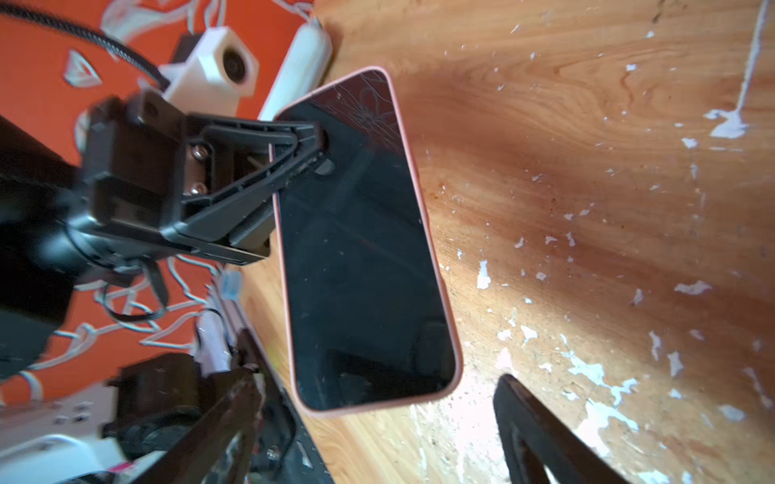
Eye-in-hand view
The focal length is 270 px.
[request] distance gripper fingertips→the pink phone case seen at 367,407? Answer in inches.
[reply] 0.4
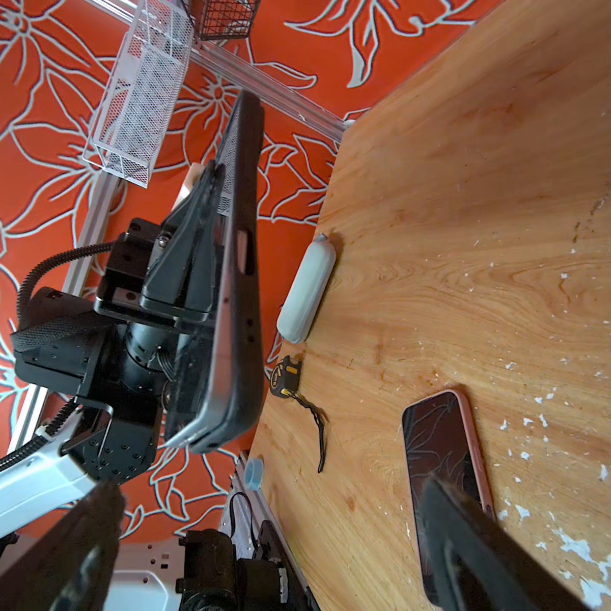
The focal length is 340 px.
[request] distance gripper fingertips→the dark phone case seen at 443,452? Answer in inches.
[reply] 10.3
